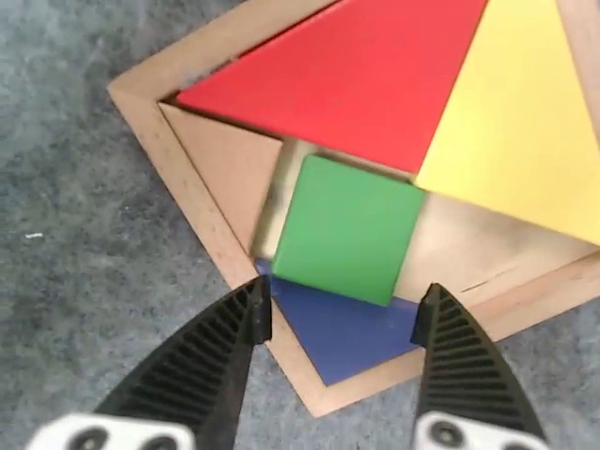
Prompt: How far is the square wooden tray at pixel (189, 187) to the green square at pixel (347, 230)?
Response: 4.7 centimetres

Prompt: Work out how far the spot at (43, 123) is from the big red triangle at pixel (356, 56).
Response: 9.0 centimetres

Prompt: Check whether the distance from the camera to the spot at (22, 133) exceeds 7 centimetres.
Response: Yes

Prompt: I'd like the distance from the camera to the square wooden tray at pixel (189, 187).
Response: 12.0 centimetres

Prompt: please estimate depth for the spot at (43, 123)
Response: 12.1 centimetres

